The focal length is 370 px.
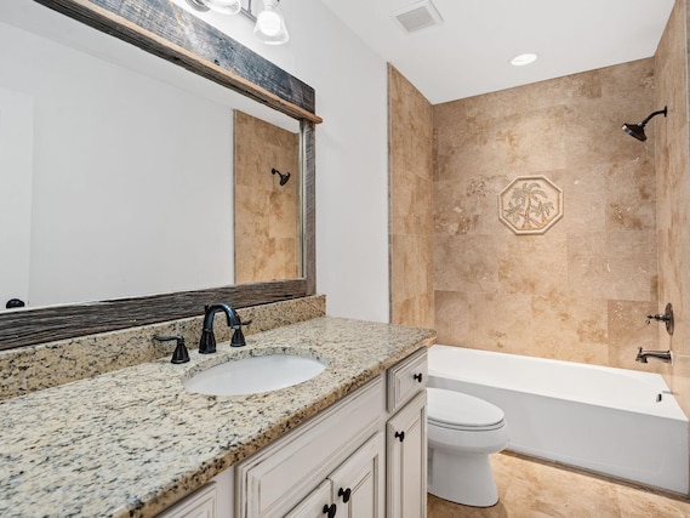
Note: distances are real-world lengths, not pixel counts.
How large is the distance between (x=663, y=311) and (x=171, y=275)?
2.71 m

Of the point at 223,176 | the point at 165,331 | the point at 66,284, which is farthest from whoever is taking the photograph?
the point at 223,176

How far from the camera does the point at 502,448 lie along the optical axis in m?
1.76

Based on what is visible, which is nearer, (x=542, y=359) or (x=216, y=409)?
(x=216, y=409)

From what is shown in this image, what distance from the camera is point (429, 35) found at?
2.16m

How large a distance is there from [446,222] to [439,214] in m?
0.10

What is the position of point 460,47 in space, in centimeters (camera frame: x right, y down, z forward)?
(71, -129, 230)

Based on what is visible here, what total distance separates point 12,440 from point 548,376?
2902 mm

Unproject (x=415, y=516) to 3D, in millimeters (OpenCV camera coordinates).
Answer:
(249, 914, 1332)

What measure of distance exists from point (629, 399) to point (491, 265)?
1209 mm

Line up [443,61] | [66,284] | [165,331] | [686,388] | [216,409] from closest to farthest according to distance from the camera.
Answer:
[216,409], [66,284], [165,331], [686,388], [443,61]

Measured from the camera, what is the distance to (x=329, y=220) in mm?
1880

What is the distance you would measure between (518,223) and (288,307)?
6.92 feet

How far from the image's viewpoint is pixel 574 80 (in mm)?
2685

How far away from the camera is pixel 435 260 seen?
3.24 meters

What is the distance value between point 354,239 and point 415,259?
3.03 feet

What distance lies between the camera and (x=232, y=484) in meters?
0.64

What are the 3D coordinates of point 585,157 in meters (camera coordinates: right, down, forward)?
(1.69, -0.72, 2.66)

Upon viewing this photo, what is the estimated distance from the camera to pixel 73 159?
938mm

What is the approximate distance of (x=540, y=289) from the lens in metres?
2.82

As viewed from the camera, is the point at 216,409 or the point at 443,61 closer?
the point at 216,409

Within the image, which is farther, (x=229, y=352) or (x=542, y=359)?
(x=542, y=359)

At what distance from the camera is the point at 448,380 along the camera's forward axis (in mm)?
2418
